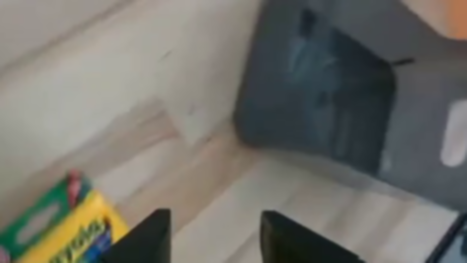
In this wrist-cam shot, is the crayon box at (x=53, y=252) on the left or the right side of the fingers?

left

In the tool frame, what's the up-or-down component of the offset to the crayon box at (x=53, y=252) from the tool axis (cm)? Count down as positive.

+7.2

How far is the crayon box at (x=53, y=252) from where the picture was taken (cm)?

22.2

